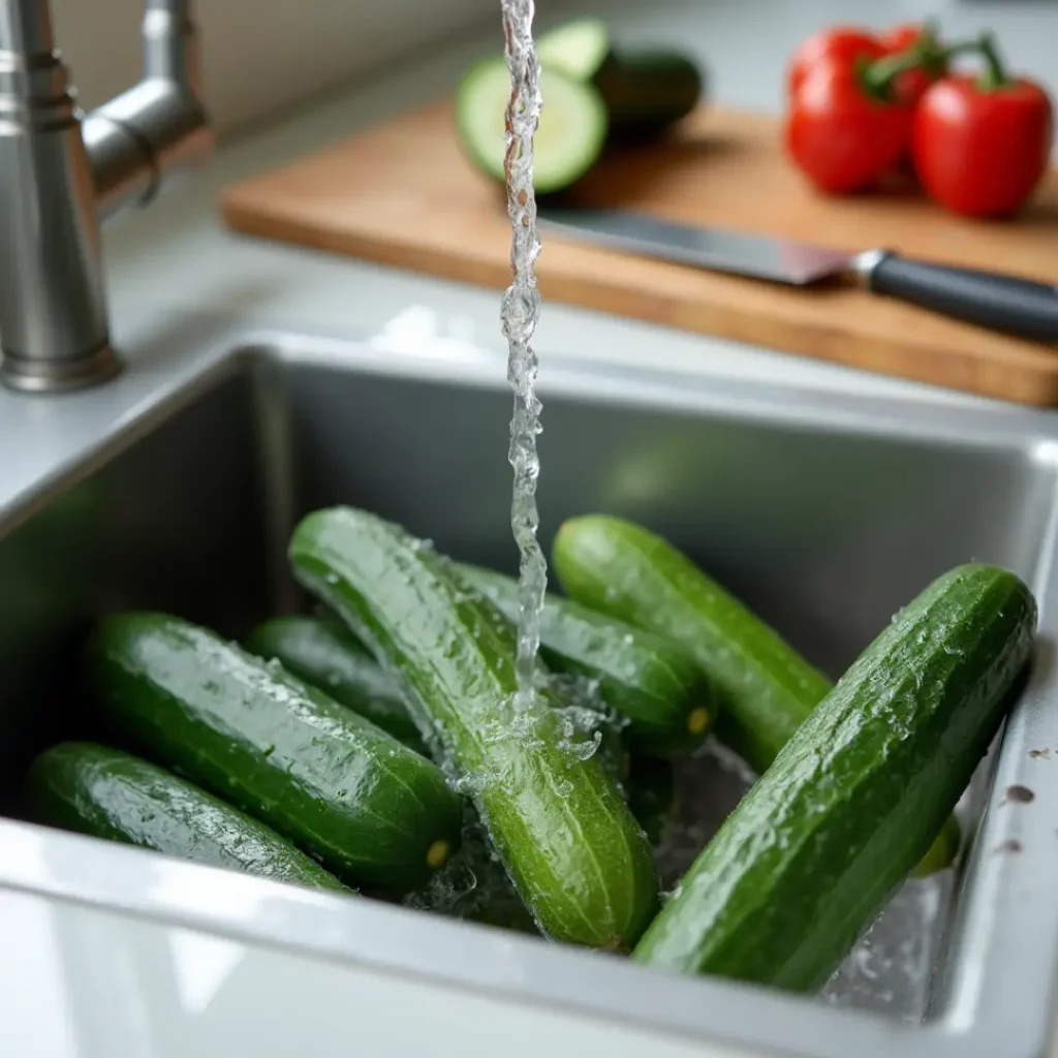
Could a parallel gripper set to 1 inch close around the halved cucumber near (625, 78)? Return a boolean. false
Could you tell me whether the red tomato near (843, 129) would fit into a gap 4.7 inches wide? Return a boolean. true
which is nearer, the cucumber near (489, 727) or the sliced cucumber half near (554, 131) the cucumber
Is the sliced cucumber half near (554, 131) more than 1 inch in width? Return a boolean. true
